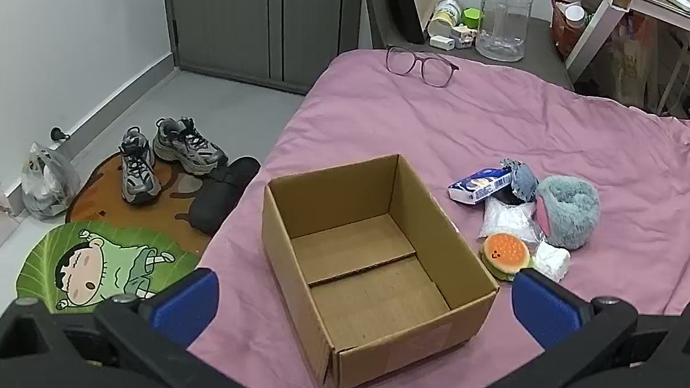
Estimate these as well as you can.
In reality, the box located at <383, 286> is 178mm wide.
Of the pink bedspread located at <684, 210> and the box located at <383, 286>, the camera is farther from the pink bedspread.
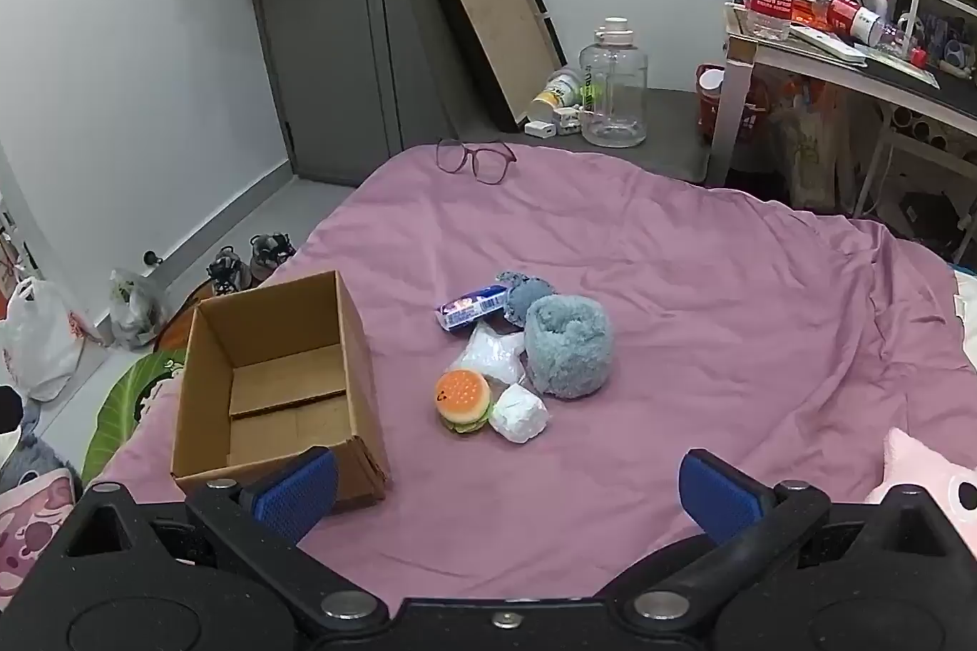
In reality, the fluffy blue-grey plush located at <568, 334> is 75mm wide.
